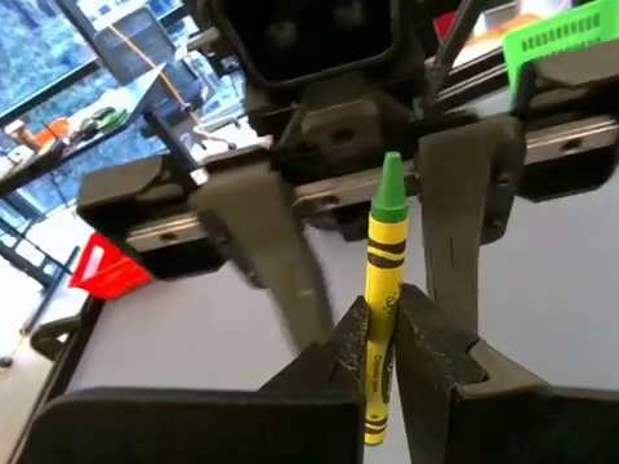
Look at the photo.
the yellow-green crayon located at column 384, row 279 observed depth: 9.1 centimeters
closest between the spot at pixel column 495, row 182 and the spot at pixel column 97, row 338: the spot at pixel column 495, row 182
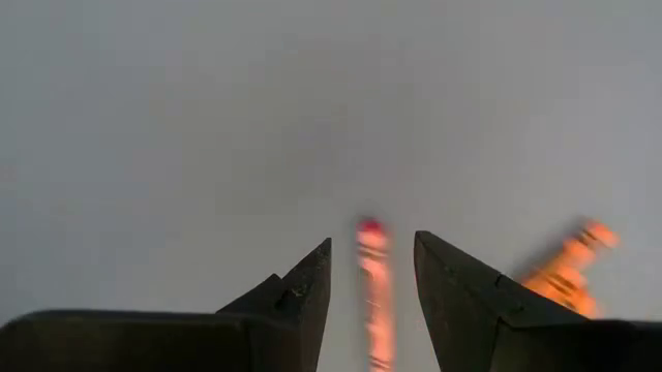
the orange crayon located at column 564, row 271 observed depth: 17.4 centimeters
closest between the spot at pixel column 479, row 209 and the spot at pixel column 441, row 255: the spot at pixel column 441, row 255
